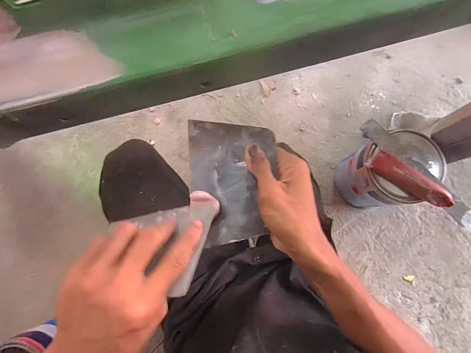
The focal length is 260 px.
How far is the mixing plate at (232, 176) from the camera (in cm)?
28.7
